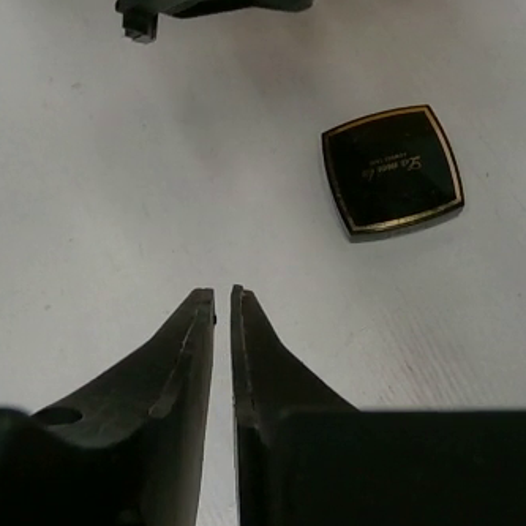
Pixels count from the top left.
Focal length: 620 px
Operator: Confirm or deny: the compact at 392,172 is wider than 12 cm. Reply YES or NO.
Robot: NO
